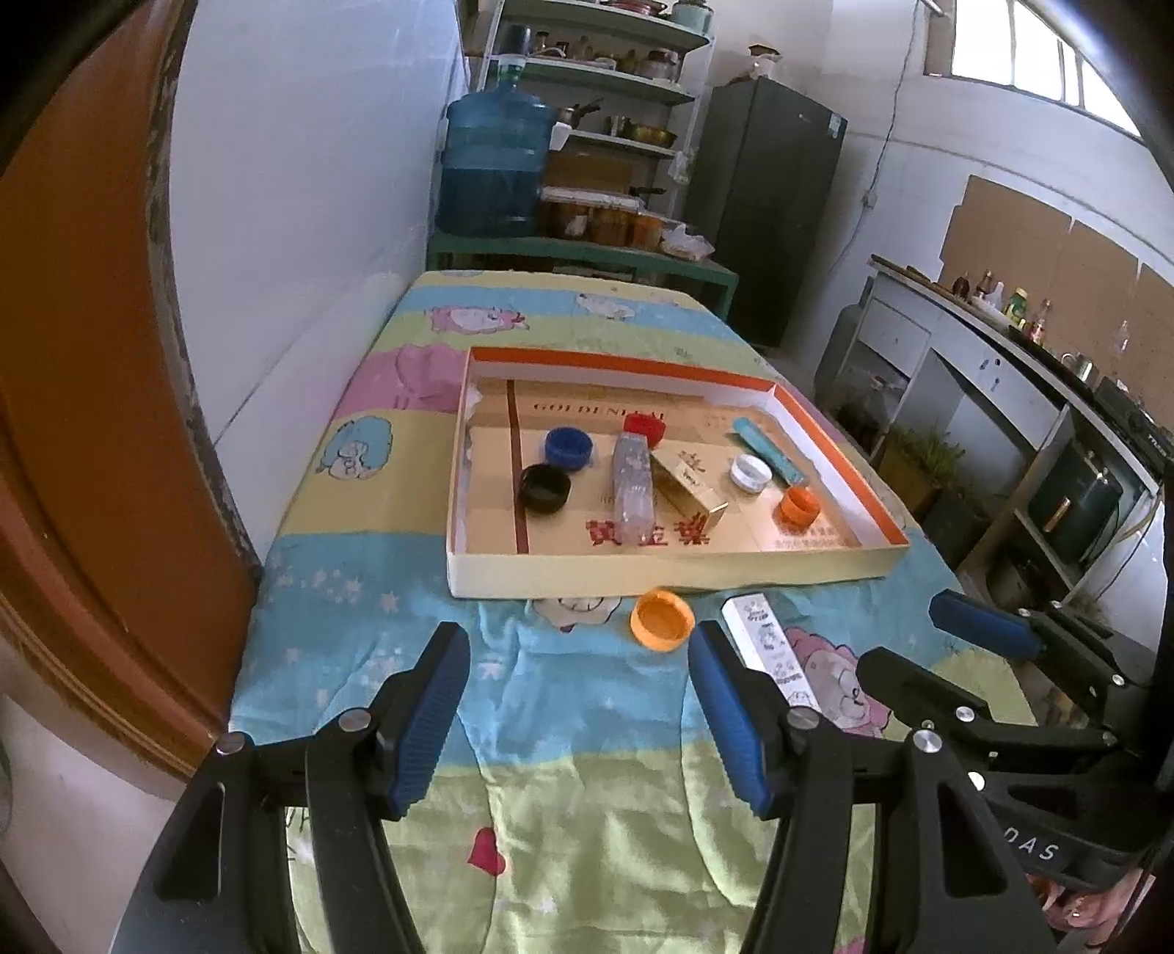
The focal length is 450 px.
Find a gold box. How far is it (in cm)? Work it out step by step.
Pixel: (674, 478)
Edges: (650, 456), (718, 520)
Size in pixels = sqrt((718 - 650)**2 + (520 - 456)**2) = 93 px
Physical size ~ 6.0 cm
Distance = focal length * physical size / size in pixels = 450 * 6.0 / 93 = 29.0 cm
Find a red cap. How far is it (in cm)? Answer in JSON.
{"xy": [637, 422], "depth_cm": 32.2}
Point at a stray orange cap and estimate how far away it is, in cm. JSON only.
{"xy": [662, 621], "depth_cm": 21.2}
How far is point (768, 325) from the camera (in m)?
2.138
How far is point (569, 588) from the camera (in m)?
0.212
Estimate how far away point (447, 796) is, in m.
0.140
